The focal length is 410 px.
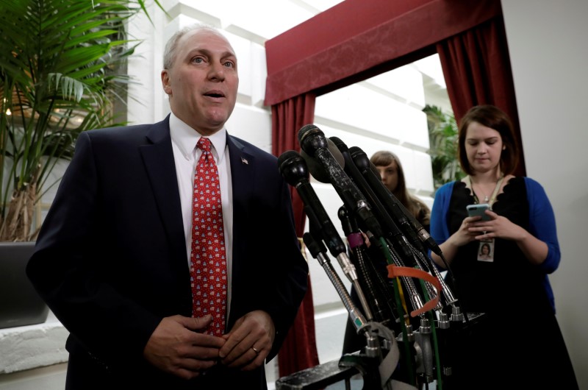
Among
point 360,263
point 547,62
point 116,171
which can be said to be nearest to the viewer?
point 360,263

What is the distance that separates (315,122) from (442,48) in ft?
4.51

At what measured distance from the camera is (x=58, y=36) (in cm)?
204

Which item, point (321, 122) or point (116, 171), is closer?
point (116, 171)

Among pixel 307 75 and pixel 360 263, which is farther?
pixel 307 75

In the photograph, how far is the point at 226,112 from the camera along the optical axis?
1.09m

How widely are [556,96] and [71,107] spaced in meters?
2.23

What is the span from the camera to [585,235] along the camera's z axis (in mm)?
1533

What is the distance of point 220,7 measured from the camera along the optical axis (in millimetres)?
3086

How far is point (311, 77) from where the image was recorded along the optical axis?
9.73 feet

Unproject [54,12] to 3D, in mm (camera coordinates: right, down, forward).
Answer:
(-1238, -946, 2100)

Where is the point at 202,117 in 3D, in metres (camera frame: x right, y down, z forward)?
(-0.24, -0.20, 1.06)

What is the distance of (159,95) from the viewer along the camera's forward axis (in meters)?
2.94

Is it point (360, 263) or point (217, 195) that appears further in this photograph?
point (217, 195)

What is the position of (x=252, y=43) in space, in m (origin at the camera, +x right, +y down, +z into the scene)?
(-0.34, -1.24, 3.30)

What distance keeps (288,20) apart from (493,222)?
9.61 feet

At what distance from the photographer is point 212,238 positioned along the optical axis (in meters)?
0.97

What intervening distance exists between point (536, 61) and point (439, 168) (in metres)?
4.61

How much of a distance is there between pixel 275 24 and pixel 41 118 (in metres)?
2.16

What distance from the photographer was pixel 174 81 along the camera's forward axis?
3.69 feet

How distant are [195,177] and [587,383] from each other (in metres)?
1.56

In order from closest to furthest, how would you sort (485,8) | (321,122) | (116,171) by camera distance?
(116,171)
(485,8)
(321,122)

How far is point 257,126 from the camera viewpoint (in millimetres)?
3248
